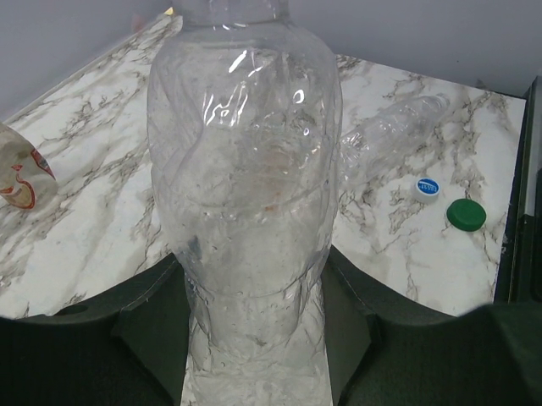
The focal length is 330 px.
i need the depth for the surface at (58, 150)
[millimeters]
481 mm.
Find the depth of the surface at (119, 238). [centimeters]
Looks like 38.8 cm.
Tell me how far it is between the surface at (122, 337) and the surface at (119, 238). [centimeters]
That's roughly 35.2 cm.
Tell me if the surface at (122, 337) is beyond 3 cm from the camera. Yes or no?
Yes.
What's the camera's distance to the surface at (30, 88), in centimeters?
55.6 cm.
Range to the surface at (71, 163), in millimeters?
Close to 463 mm.
